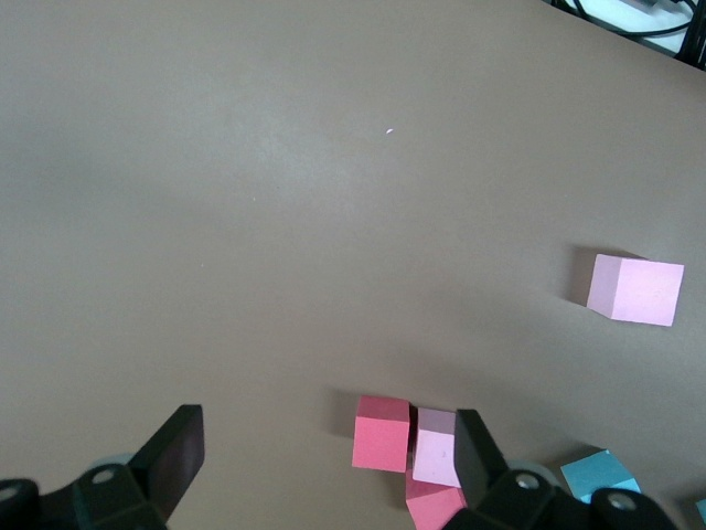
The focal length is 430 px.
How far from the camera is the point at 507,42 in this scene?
474mm

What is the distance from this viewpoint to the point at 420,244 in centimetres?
50.6

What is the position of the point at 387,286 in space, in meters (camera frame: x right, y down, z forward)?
(0.038, 0.020, 0.515)

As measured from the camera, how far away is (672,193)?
1.543 ft

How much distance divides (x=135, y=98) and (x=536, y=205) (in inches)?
19.74

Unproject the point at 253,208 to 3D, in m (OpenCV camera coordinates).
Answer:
(-0.126, -0.075, 0.523)

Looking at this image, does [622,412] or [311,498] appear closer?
[622,412]

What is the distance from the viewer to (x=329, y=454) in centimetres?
54.4

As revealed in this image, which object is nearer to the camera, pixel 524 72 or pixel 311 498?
pixel 524 72

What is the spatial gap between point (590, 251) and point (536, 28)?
0.840ft

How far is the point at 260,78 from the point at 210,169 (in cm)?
12.4

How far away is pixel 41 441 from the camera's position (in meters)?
0.59

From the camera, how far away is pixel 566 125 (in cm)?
47.5

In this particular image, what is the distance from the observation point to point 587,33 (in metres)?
0.46

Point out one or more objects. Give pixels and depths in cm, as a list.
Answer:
- red cubes (383, 433): 47.1 cm

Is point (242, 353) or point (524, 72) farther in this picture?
point (242, 353)

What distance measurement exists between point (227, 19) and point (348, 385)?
46.5 centimetres

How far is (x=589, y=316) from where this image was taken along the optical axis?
49.3 cm
